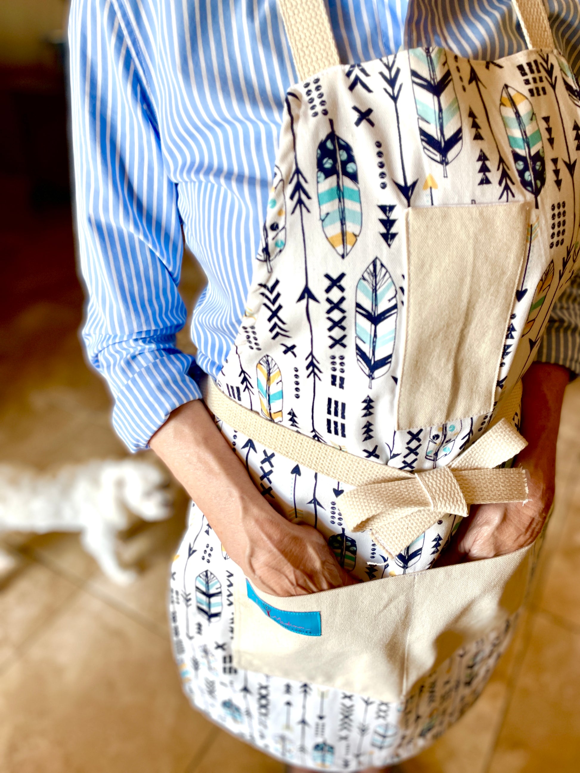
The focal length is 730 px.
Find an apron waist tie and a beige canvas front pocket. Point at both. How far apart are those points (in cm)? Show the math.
Apron waist tie: at (391, 485), depth ~ 73.4 cm
Beige canvas front pocket: at (376, 626), depth ~ 78.4 cm
Offset across the image ~ 15.9 cm
Depth offset = 78.4 - 73.4 = 5.0 cm
Distance = sqrt(offset across the image**2 + depth offset**2) = sqrt(15.9**2 + 5.0**2) = 16.7 cm
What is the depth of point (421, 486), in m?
0.738
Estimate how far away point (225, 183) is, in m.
0.651
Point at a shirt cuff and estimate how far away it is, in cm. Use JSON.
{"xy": [153, 398], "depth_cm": 75.8}
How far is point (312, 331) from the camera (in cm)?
66.1
